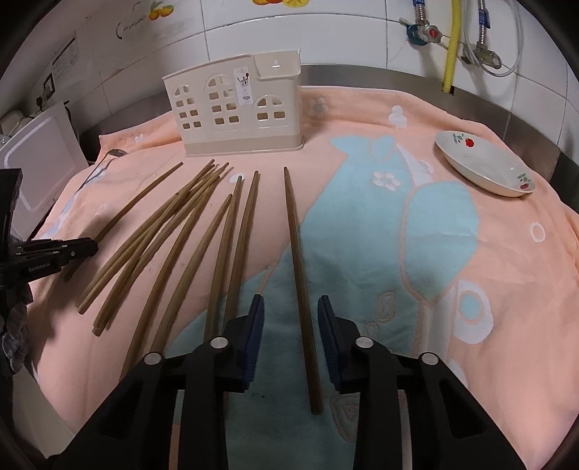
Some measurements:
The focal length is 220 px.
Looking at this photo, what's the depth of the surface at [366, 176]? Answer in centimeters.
Maybe 23 cm.
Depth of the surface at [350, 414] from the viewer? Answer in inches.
Approximately 4 in.
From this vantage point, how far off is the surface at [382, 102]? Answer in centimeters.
Roughly 30 cm from the viewpoint.
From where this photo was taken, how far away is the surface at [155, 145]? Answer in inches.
Its depth is about 15 in.
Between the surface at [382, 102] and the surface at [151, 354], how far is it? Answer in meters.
0.43 m or so.
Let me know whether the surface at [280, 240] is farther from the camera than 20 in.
no
